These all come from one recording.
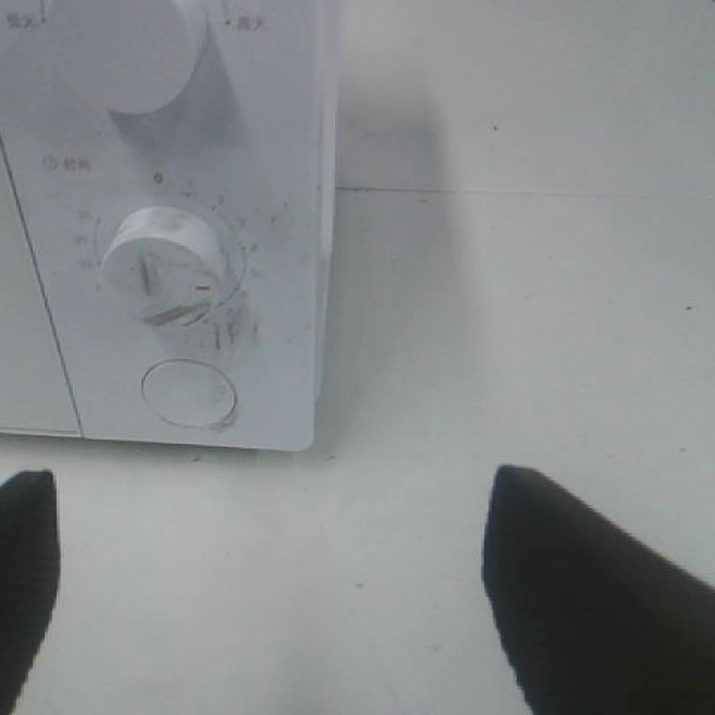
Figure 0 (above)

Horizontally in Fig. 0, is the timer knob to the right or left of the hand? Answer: Left.
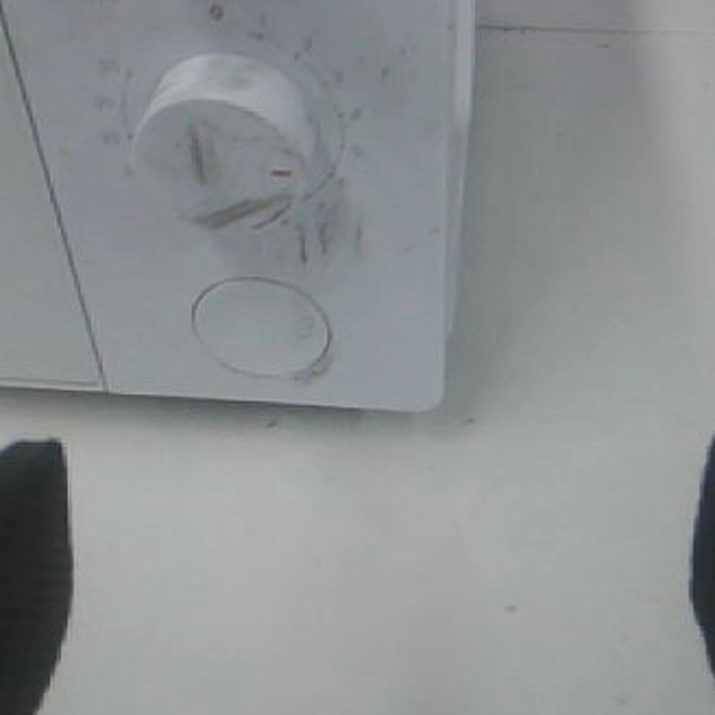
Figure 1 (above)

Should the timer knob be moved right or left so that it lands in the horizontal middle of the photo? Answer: Right.
